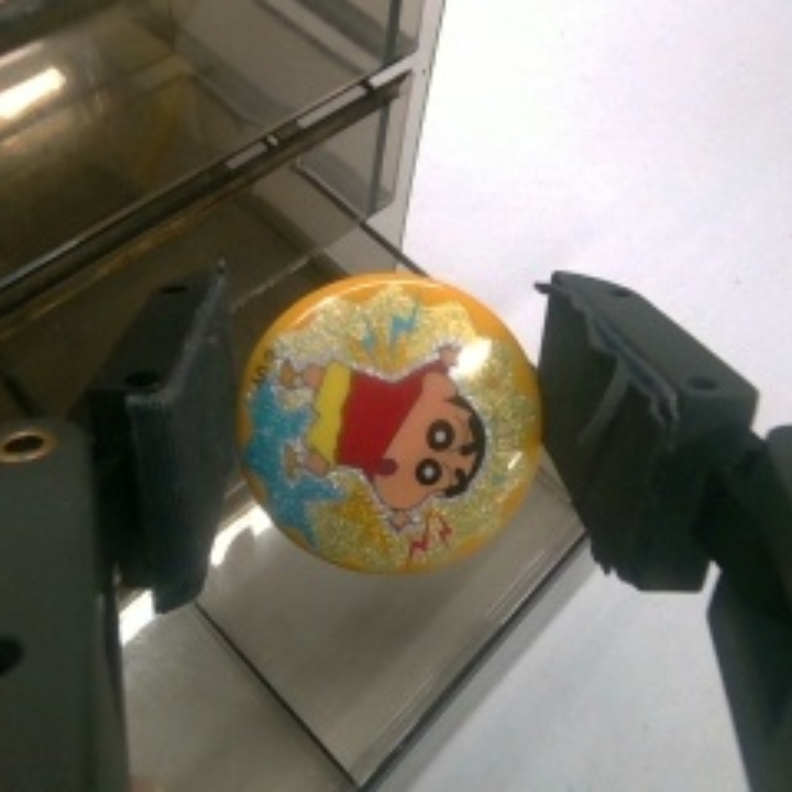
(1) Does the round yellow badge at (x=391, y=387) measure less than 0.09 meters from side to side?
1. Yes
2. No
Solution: 1
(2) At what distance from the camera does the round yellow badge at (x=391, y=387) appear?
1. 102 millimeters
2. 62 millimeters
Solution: 1
